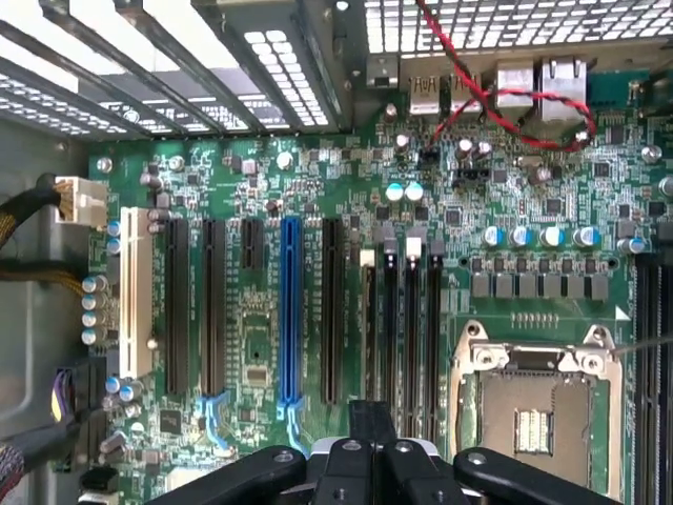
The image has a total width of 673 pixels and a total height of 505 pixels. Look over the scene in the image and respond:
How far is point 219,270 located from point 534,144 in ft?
0.534

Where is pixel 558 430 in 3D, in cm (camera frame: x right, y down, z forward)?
(10.4, 8.1, 19.1)

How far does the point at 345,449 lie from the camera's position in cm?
10.8

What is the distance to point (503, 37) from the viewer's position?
153mm

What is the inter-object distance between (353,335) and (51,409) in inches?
6.23

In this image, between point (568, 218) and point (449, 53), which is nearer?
point (449, 53)

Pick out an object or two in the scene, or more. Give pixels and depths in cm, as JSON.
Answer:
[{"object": "ram", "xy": [369, 327], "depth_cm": 20.3}, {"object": "CPU socket", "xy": [532, 422], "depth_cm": 19.3}]

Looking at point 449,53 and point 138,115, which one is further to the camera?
point 138,115

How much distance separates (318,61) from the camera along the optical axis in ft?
0.434

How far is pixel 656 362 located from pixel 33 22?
266mm

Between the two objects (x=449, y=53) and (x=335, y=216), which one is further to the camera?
(x=335, y=216)

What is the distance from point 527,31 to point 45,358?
10.21 inches

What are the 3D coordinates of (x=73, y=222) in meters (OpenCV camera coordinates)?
(-0.130, -0.017, 0.204)

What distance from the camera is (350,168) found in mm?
206

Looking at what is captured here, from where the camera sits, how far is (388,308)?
0.201m

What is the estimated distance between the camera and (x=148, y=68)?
0.457 ft

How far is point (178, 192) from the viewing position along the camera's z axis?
0.218 meters

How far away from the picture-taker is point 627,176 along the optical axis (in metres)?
0.188
